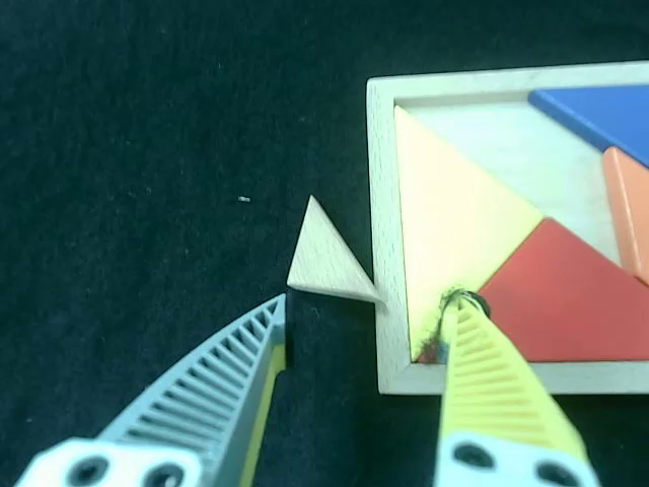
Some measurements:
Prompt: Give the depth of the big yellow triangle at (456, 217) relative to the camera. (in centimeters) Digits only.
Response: 16.2

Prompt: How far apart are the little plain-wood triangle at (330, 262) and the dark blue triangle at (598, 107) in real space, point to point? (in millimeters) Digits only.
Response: 117

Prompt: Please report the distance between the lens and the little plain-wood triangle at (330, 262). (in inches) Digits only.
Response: 6.2

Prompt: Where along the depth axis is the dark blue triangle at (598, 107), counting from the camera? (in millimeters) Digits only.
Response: 172

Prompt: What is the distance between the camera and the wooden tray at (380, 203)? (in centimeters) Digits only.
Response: 16.7

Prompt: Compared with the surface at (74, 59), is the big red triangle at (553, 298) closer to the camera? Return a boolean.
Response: True

